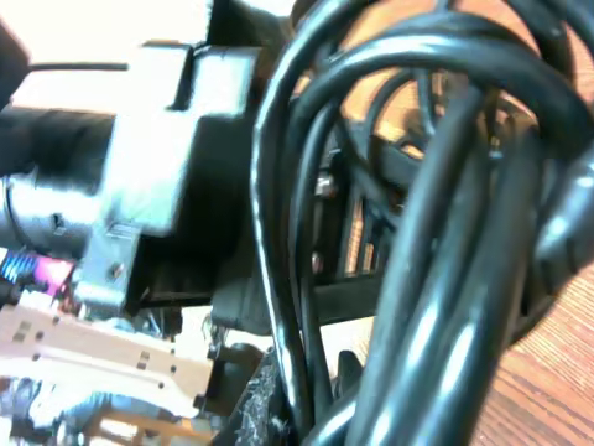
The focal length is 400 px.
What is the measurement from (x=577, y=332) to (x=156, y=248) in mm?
355

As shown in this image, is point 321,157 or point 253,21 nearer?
point 321,157

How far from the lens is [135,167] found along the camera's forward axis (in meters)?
0.084

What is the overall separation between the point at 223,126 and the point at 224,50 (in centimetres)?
1.8

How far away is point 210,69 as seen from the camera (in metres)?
0.088

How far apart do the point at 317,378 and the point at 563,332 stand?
0.329m

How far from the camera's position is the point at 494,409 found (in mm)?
338

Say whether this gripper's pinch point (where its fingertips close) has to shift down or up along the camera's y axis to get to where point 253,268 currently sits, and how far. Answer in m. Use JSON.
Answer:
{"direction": "up", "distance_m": 0.023}

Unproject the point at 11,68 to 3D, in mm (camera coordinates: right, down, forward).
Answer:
(-84, -45, 124)

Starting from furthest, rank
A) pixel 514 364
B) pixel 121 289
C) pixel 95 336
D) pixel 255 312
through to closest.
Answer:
pixel 95 336, pixel 514 364, pixel 255 312, pixel 121 289

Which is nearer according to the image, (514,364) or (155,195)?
(155,195)

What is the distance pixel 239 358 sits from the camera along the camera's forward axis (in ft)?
1.393

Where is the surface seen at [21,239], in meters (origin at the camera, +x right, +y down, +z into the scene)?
(-0.084, 0.005, 0.128)

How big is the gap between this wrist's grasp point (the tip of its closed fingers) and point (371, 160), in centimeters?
5.4

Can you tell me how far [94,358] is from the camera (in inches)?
14.83

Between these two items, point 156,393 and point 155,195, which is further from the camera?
point 156,393

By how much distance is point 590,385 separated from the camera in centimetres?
28.8

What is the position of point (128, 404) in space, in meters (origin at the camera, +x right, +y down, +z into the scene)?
(-0.663, 0.717, 1.632)

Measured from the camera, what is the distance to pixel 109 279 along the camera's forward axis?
0.267 ft

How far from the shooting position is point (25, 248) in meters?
0.131

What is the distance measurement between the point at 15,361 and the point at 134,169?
36.1cm

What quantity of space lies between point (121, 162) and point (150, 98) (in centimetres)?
1.5

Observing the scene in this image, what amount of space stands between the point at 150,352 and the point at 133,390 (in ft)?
0.123

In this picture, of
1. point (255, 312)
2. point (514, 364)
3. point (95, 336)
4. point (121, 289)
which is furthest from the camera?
point (95, 336)

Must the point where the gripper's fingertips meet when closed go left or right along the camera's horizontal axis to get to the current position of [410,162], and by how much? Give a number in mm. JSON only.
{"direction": "right", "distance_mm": 24}

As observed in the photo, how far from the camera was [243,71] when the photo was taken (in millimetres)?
88

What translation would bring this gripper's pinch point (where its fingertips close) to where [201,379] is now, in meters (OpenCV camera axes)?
(-0.101, 0.121, 0.310)
